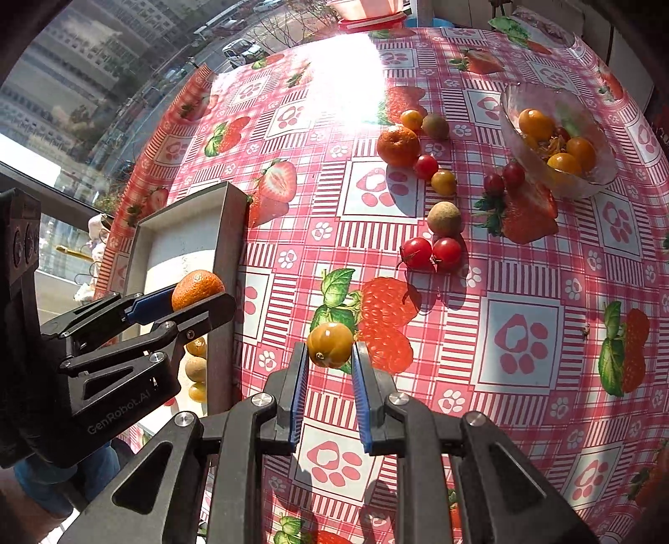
Does the camera see the spot at pixel (218,429) at a greater distance than the spot at pixel (372,214)? Reply YES or NO.

NO.

Does the camera see the spot at pixel (494,460) at a greater distance than the spot at pixel (362,134)? Reply YES or NO.

NO.

Does the camera see the spot at pixel (401,344) at a greater distance than the spot at pixel (380,162)? Reply YES or NO.

NO.

Could you estimate how far the spot at pixel (466,129) is from the camera, in millimetres? No need to be exact.

Maybe 195 millimeters.

